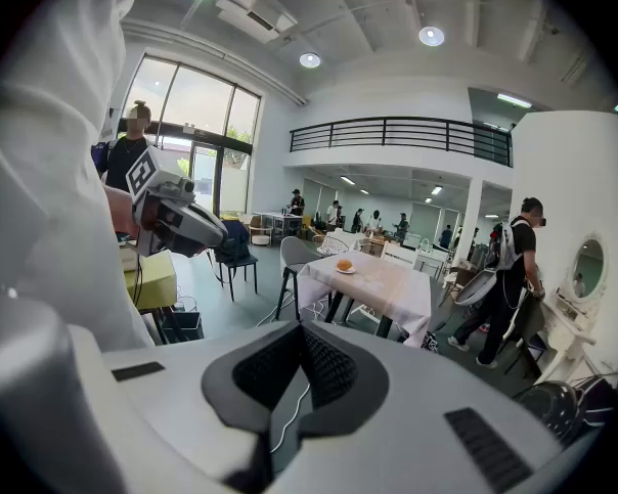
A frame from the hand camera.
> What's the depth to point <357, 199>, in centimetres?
641.8
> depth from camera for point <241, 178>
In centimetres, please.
439.8
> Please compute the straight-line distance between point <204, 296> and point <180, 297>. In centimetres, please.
28.2
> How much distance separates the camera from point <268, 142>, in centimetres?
431.7
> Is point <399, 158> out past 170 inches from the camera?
No
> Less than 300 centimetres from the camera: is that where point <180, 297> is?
Yes
